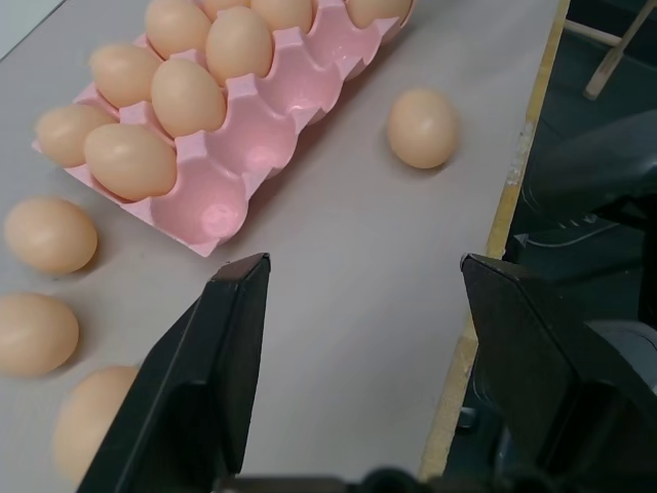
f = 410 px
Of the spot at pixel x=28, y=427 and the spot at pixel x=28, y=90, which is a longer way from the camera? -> spot at pixel x=28, y=90
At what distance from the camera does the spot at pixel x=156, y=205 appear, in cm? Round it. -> 21
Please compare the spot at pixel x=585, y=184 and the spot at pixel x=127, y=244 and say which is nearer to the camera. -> spot at pixel x=127, y=244
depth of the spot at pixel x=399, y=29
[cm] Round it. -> 27
